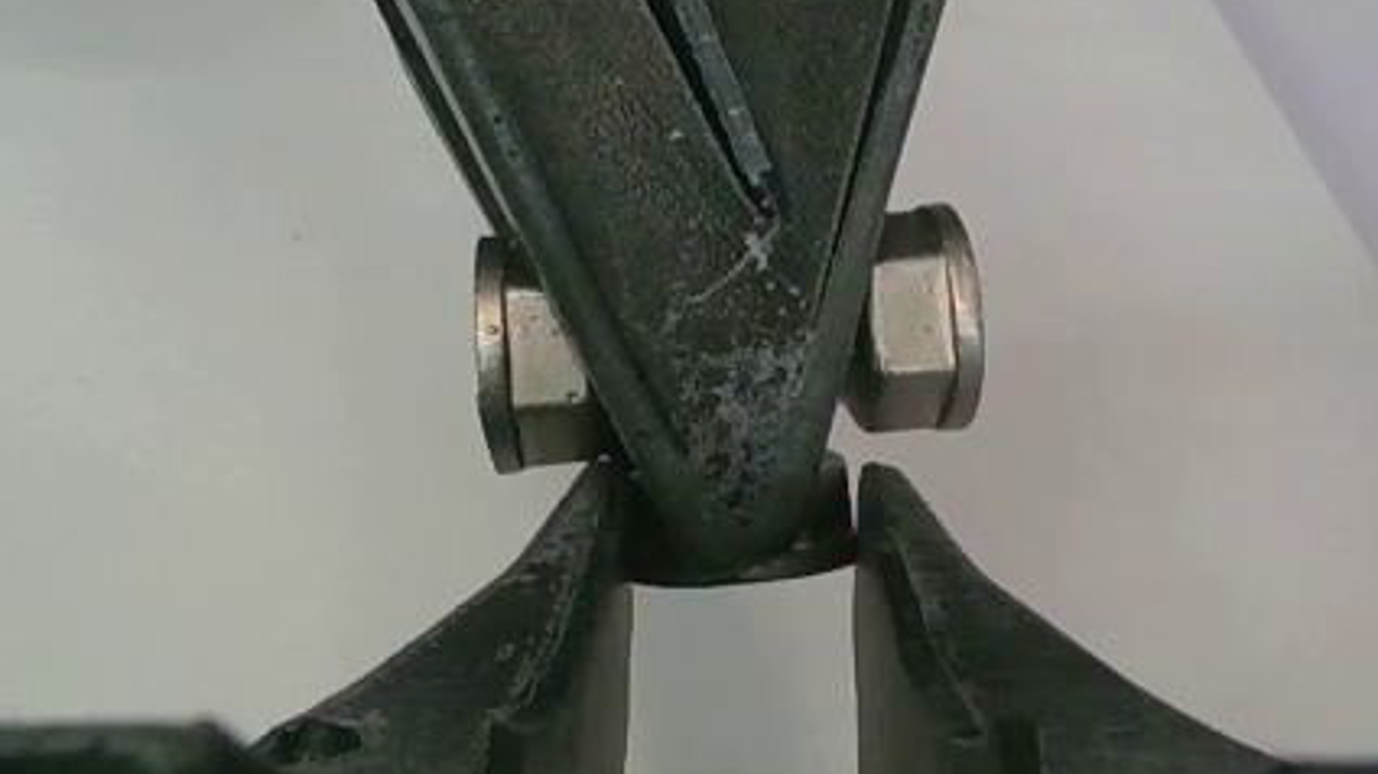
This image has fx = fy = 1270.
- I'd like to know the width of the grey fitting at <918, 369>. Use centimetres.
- Approximately 1.2 cm.
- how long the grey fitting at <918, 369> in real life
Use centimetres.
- Maybe 2.4 cm.
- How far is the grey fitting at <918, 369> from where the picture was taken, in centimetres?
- It's roughly 13.3 cm from the lens.
